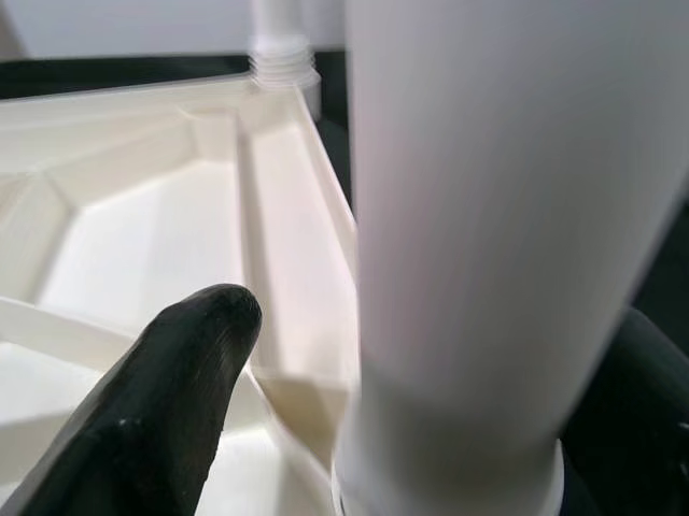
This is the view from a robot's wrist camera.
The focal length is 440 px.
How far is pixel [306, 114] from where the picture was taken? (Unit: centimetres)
34.7 centimetres, roughly.
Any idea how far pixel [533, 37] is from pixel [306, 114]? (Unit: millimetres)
Roughly 332 millimetres in a straight line.
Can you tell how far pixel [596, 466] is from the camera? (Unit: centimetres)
It's about 6.4 centimetres away.
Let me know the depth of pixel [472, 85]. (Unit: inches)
That's 1.4 inches.
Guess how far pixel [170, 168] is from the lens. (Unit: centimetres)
Approximately 34.6 centimetres.
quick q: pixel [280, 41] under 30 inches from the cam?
yes
